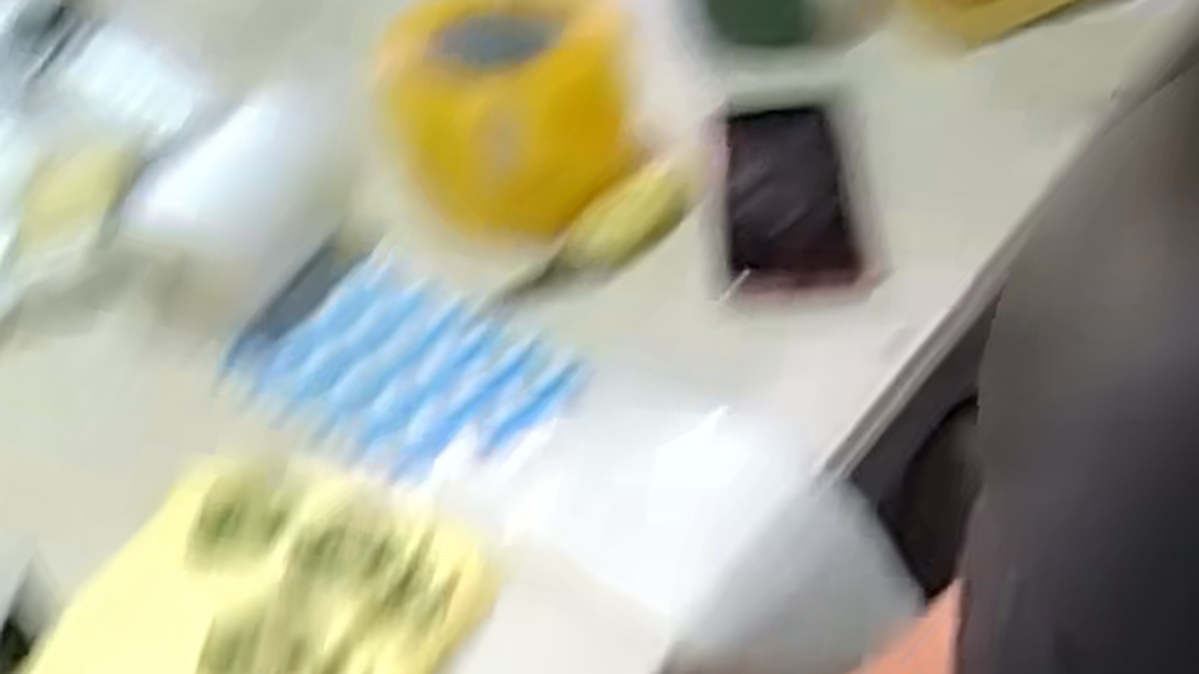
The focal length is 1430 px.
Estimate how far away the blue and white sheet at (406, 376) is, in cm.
72.2
